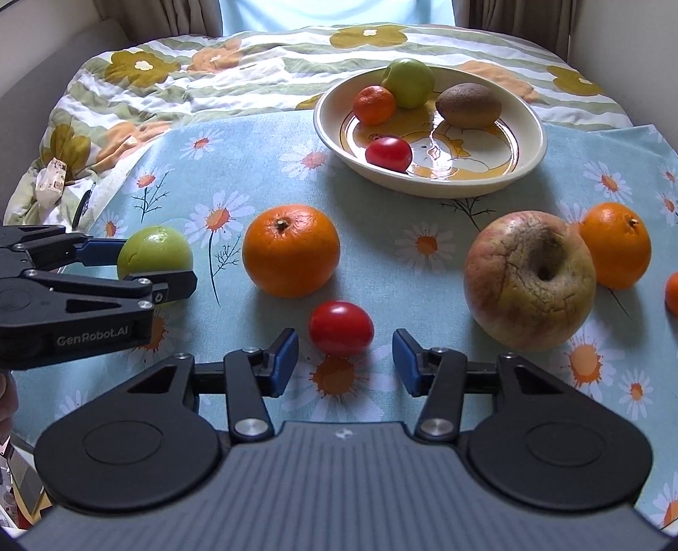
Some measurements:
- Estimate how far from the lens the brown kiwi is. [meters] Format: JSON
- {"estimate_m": 0.236}
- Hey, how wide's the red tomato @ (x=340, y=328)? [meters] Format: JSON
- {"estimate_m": 0.033}
